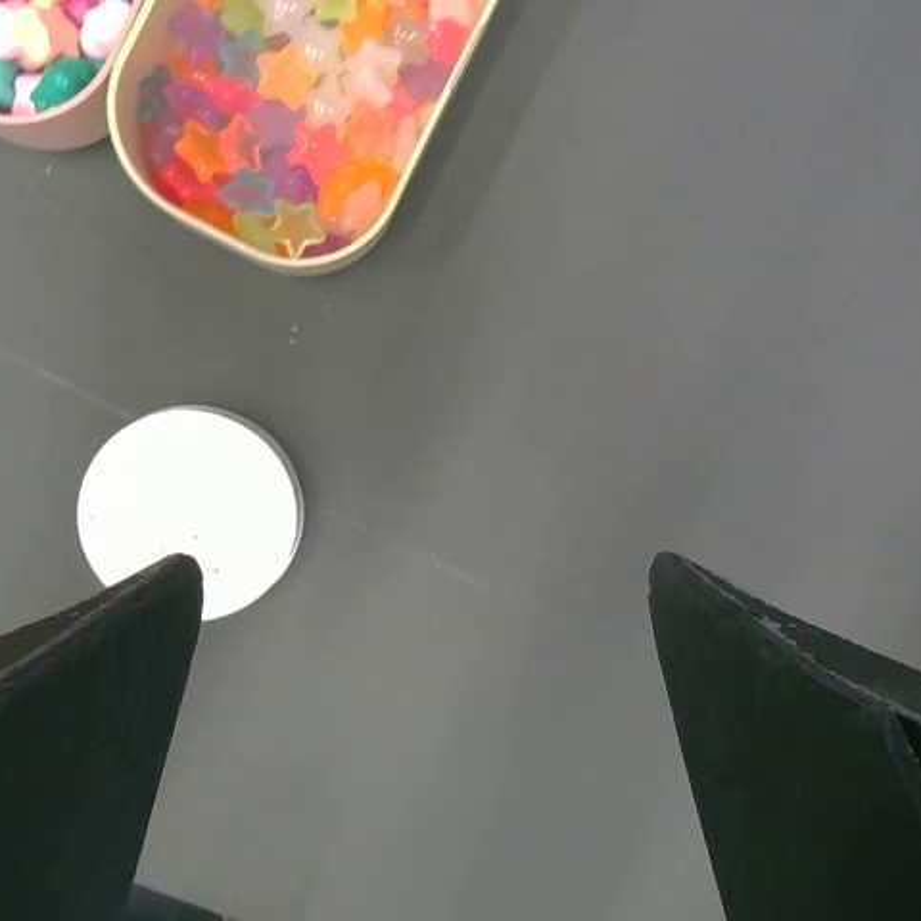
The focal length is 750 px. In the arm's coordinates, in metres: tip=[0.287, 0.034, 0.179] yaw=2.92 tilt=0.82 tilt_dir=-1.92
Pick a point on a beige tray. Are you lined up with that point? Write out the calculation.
Beige tray: at (142, 48)
Where the gripper would land, going straight down: (372, 489)
Offset right in the image ≈ -0.080 m
Offset up in the image ≈ 0.153 m
Image right, in the arm's axes = (cos(yaw), sin(yaw)) = (cos(2.92), sin(2.92)) = (-0.976, 0.220)
Image up, in the arm's axes = (-sin(yaw), cos(yaw)) = (-0.220, -0.976)
Move = offset right × image right + offset up × image up = -0.080 × (-0.976, 0.220) + 0.153 × (-0.220, -0.976) = (0.044, -0.167) m
New position = tip + move = (0.287, 0.034) + (0.044, -0.167) = (0.331, -0.133) m
Length of the move = √(0.044² + (-0.167)²) = 0.173 m
Lined up (within 0.02 m)? 0.173 ≥ 0.02, so no
